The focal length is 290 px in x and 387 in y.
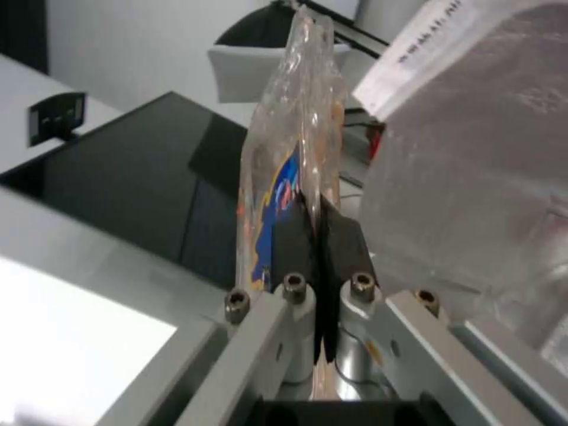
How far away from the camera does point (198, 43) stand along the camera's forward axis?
2551 millimetres

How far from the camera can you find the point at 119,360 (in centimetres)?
88.7

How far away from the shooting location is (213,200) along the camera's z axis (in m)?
0.997

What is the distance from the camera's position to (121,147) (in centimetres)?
98.4

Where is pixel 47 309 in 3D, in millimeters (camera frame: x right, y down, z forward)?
(-698, 214, 835)

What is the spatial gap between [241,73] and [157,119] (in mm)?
469

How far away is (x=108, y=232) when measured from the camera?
71.6 cm

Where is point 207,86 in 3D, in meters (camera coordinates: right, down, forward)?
(-0.720, -0.875, 2.655)

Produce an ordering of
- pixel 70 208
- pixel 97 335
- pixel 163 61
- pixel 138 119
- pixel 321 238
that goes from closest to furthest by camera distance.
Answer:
pixel 321 238
pixel 70 208
pixel 97 335
pixel 138 119
pixel 163 61

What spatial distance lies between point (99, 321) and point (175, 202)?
1.109 ft

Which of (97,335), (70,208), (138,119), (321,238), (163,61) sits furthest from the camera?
(163,61)

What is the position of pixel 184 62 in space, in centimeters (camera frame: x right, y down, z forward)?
(-90.9, -101.7, 259.4)

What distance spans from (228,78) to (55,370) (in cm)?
117.6

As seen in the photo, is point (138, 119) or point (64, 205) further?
point (138, 119)

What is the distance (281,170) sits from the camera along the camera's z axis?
0.157m

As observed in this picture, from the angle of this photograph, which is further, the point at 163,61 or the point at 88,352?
the point at 163,61

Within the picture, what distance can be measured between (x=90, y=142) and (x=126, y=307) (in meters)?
0.427

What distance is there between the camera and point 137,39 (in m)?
2.483

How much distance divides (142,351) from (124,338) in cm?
6.1

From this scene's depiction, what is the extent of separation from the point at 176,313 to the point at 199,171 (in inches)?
15.88

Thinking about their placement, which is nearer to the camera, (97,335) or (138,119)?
(97,335)

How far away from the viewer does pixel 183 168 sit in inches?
41.46

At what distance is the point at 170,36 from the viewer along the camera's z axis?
8.227 ft
